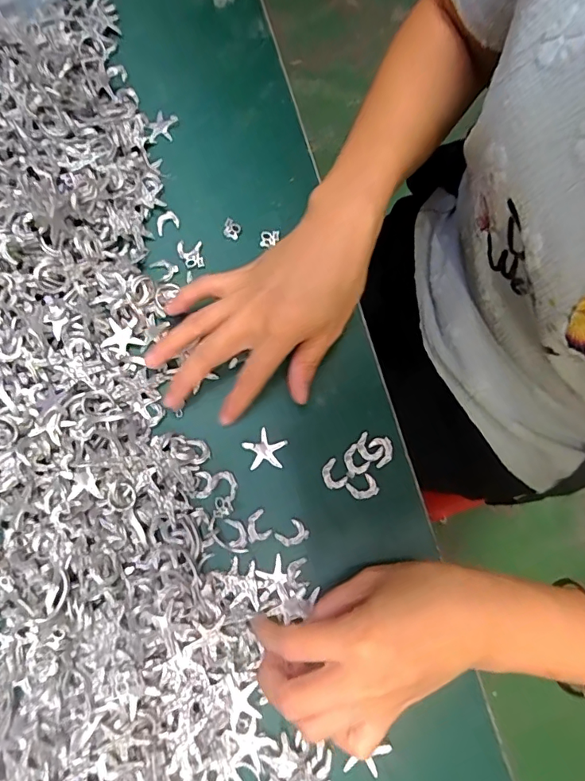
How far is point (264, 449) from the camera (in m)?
0.323
